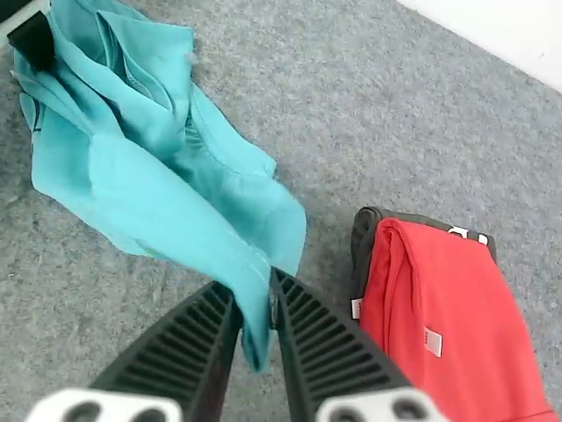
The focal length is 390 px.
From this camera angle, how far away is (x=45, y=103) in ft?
0.784

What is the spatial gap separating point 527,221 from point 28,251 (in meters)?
0.443

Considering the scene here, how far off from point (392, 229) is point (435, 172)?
140mm

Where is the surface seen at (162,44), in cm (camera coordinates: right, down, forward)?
(-9.4, -12.4, 29.5)

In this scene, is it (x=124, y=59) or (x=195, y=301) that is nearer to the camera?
(x=195, y=301)

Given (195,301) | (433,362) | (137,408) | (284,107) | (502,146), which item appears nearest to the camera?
(137,408)

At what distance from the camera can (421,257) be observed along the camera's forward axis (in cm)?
27.0

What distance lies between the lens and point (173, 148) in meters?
0.265

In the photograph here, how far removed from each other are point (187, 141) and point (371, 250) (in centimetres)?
15.6

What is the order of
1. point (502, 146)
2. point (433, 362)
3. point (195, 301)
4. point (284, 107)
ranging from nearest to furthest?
point (195, 301)
point (433, 362)
point (284, 107)
point (502, 146)

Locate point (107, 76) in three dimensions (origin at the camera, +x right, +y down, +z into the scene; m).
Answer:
(-0.112, -0.082, 0.244)

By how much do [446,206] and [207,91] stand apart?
0.801ft

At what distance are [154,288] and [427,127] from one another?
0.302 metres

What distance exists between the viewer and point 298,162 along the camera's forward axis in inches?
13.36

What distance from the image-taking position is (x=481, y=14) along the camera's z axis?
44.1 centimetres

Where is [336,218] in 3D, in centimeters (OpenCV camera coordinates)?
(4.0, 0.6, 33.6)

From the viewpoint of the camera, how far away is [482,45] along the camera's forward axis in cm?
47.4

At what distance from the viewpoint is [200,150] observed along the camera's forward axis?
275 mm

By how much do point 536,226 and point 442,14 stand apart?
25.6 centimetres

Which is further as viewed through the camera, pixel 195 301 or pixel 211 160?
pixel 211 160

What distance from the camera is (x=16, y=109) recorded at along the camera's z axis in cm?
27.4

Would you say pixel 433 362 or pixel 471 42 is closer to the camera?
pixel 433 362

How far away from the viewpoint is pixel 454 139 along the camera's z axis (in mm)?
412
